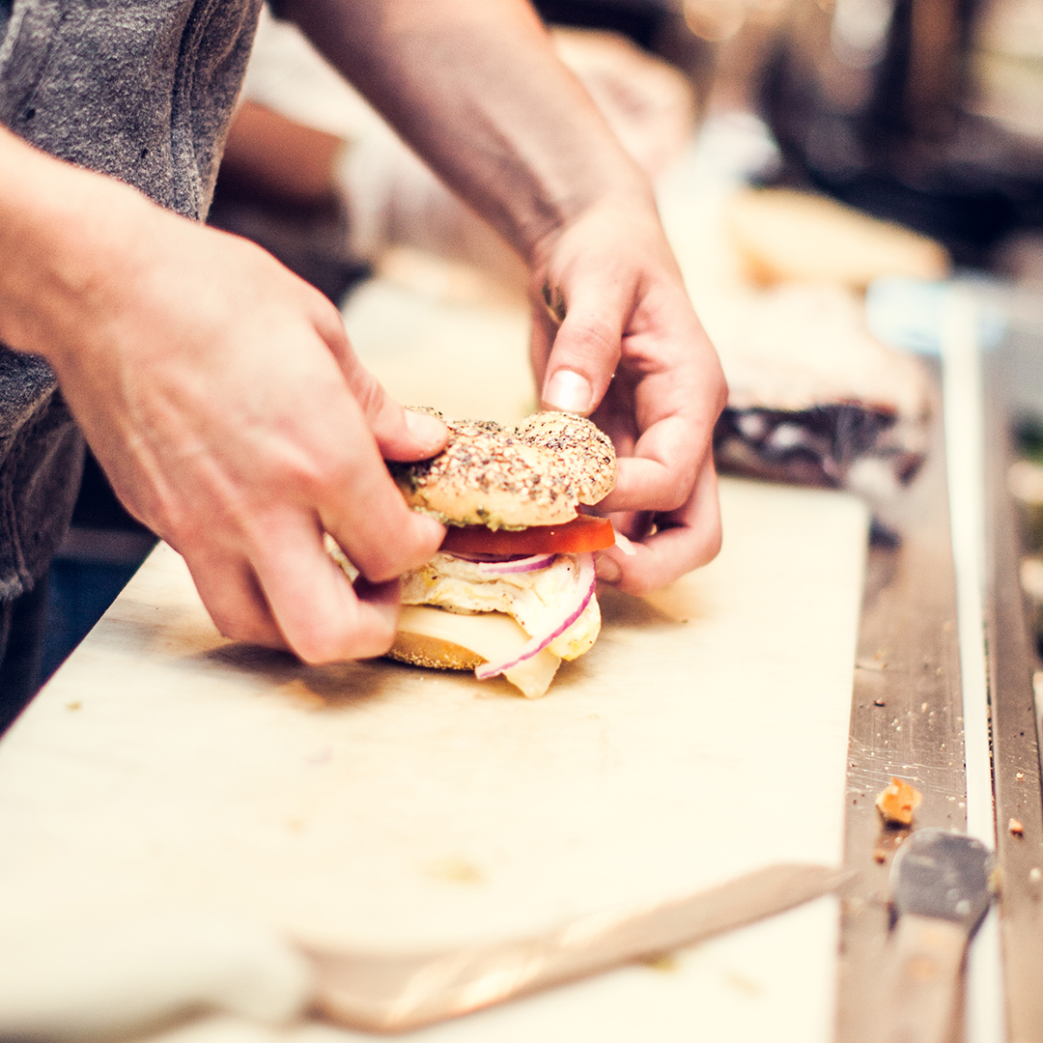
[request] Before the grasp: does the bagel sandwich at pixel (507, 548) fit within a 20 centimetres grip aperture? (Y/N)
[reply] Y
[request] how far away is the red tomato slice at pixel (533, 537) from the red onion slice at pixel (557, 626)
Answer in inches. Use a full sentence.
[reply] The red onion slice at pixel (557, 626) and the red tomato slice at pixel (533, 537) sit about 1.4 inches from each other.
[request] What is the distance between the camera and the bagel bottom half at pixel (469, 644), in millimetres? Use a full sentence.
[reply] The bagel bottom half at pixel (469, 644) sits 551 millimetres from the camera.
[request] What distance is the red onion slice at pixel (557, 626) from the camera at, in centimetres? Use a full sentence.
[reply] The camera is separated from the red onion slice at pixel (557, 626) by 54.5 centimetres.
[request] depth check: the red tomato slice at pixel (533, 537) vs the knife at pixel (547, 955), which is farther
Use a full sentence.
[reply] Between the red tomato slice at pixel (533, 537) and the knife at pixel (547, 955), the object deeper in the scene is the red tomato slice.
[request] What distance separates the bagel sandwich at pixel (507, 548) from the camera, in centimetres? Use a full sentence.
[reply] In camera coordinates, the bagel sandwich at pixel (507, 548) has a depth of 54.2 centimetres.
